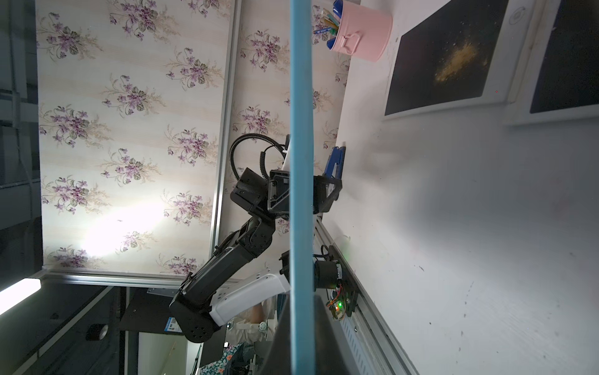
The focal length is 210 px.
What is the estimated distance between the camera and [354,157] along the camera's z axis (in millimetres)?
536

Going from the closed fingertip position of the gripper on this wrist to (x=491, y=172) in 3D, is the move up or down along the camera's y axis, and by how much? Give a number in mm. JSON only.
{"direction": "up", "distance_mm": 64}

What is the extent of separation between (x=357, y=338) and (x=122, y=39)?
3.223 feet

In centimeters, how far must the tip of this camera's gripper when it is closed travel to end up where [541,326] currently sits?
20.4

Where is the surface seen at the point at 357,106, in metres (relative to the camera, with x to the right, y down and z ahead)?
(0.153, -0.202, 0.566)

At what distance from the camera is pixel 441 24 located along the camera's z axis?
0.296m

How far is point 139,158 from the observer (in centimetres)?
70.6

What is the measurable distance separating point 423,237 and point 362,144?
0.883 feet

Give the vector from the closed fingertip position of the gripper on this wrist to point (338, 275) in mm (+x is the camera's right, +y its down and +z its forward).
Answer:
(90, 148, 411)

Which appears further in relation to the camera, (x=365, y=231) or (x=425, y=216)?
(x=365, y=231)

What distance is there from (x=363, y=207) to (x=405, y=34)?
31.1cm

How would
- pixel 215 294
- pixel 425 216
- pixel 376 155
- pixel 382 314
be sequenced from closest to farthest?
pixel 425 216 < pixel 382 314 < pixel 376 155 < pixel 215 294

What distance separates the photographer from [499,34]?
0.217 metres

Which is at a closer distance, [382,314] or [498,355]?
[498,355]

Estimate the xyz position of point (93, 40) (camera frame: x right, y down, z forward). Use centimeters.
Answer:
(-62.1, -40.9, 62.9)

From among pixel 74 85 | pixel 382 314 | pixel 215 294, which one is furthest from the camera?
pixel 74 85

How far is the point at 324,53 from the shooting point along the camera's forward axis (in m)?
0.729

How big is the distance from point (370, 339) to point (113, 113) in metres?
0.914

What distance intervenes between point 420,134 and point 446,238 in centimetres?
14.3

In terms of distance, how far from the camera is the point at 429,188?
0.284 meters

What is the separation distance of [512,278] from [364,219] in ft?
0.881

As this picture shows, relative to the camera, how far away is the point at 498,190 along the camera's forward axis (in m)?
0.201

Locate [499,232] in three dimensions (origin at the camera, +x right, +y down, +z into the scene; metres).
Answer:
(0.187, 0.041, 0.196)

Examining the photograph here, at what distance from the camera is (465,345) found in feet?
0.708

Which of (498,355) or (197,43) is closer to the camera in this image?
(498,355)

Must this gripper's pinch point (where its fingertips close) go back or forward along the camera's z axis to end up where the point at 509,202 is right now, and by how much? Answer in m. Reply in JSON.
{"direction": "forward", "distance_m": 0.096}

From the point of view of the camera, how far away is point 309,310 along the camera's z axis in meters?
0.059
